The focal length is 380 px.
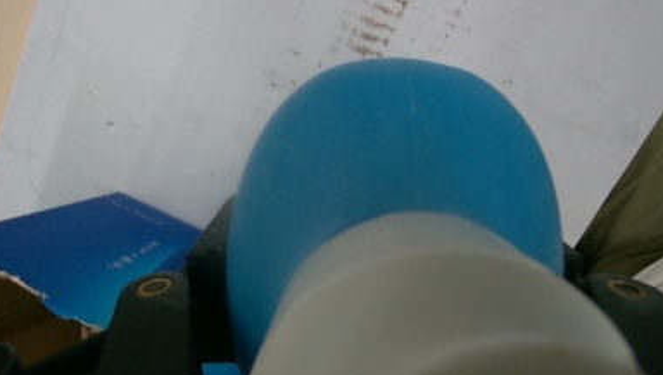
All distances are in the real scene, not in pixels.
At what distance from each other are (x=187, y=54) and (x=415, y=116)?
27.0 centimetres

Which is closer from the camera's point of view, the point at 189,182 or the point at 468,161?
the point at 468,161

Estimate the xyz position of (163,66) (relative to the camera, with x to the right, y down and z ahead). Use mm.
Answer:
(-137, -99, 304)

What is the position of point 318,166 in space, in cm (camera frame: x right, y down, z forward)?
(-0.3, -0.5, 8.3)

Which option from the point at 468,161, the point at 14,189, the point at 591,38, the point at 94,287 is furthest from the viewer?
the point at 14,189

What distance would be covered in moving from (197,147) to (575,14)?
0.315m

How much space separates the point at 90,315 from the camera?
0.599 ft

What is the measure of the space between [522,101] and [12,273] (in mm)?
348

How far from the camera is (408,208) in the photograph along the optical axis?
7.8 centimetres

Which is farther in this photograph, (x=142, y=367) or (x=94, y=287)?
(x=94, y=287)

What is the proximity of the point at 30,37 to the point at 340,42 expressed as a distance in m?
0.257

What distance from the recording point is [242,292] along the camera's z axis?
0.085 metres

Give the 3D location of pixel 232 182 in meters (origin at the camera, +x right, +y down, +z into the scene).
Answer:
(-0.085, -0.004, 0.320)

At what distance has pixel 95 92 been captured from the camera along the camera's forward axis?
31.0 centimetres

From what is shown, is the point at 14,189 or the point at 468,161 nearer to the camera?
the point at 468,161

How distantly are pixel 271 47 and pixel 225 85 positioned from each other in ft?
0.160

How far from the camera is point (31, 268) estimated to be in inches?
7.67

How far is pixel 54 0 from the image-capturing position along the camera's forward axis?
0.982 feet

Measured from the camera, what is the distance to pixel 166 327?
2.80 inches

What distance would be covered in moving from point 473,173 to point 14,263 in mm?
230

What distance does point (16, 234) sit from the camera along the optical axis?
0.215 m

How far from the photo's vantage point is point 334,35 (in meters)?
0.293

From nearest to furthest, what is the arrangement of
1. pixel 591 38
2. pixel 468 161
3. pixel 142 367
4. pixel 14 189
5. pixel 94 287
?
1. pixel 142 367
2. pixel 468 161
3. pixel 94 287
4. pixel 591 38
5. pixel 14 189
